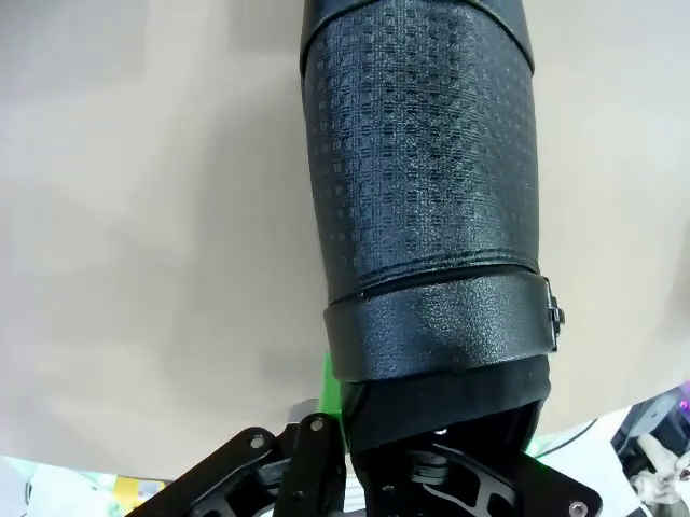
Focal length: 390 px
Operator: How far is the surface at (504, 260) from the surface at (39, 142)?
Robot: Approximately 18.2cm.
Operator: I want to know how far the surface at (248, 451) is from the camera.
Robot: About 9.5cm from the camera.
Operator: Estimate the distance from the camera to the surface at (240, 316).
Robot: 18.0cm from the camera.
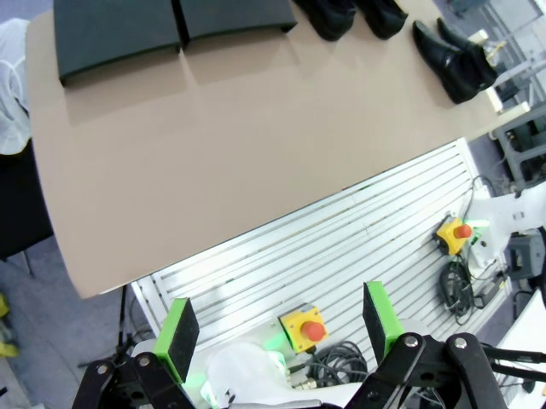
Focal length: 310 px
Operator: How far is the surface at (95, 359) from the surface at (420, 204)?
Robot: Approximately 142.0cm.
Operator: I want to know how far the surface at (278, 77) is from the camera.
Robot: About 56.1cm from the camera.
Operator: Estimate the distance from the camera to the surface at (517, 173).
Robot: 198.6cm from the camera.
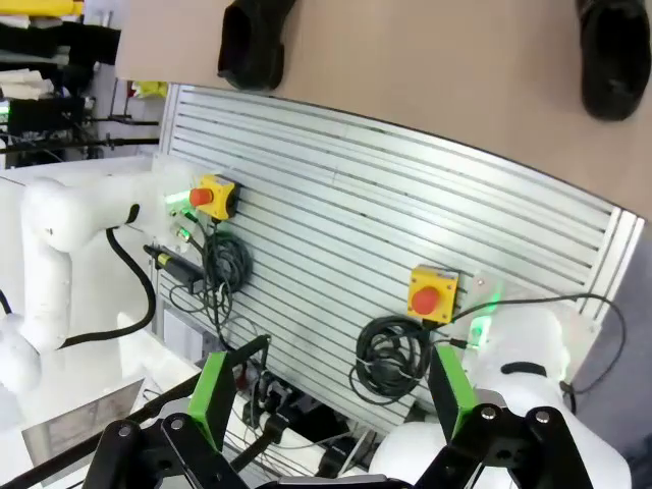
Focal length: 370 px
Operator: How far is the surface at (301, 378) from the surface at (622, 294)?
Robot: Approximately 120.5cm.
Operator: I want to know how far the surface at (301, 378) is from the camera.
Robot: About 80.1cm from the camera.
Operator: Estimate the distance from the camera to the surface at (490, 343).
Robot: 48.7cm from the camera.
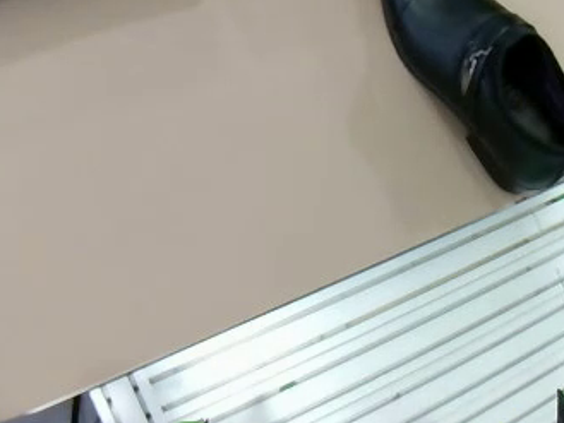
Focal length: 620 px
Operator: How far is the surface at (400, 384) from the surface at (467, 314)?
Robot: Approximately 10.9cm.
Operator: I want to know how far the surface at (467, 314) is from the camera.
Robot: About 65.4cm from the camera.
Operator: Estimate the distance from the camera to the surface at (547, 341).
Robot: 66.1cm from the camera.
